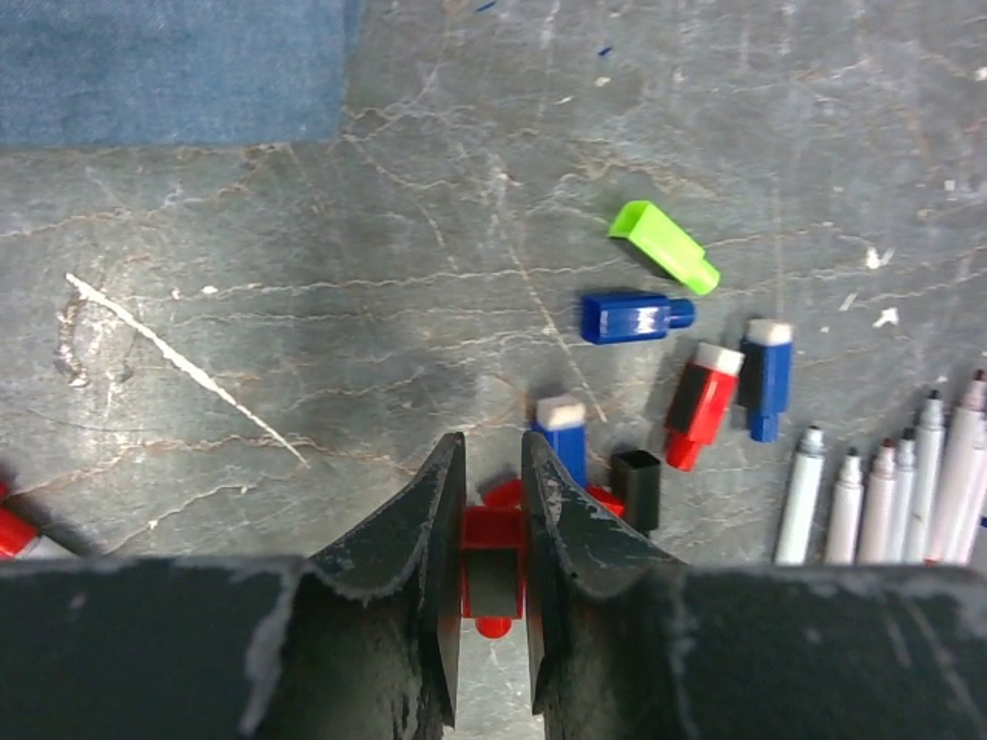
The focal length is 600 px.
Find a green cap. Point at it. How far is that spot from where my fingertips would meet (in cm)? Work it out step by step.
Where the fingertips would meet: pixel (493, 447), depth: about 14.9 cm
Green cap: pixel (642, 224), depth: about 16.2 cm
Ahead = object depth - fingertip depth = 16.2 - 14.9 = 1.3 cm
Right of the fingertips: about 4.0 cm
Down from the fingertips: about -5.8 cm
Distance = sqrt(ahead^2 + right^2 + down^2) = sqrt(1.3^2 + 4.0^2 + (-5.8)^2) = 7.2 cm
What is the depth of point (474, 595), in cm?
12.4
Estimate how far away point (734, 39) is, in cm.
17.3
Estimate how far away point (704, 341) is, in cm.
19.4
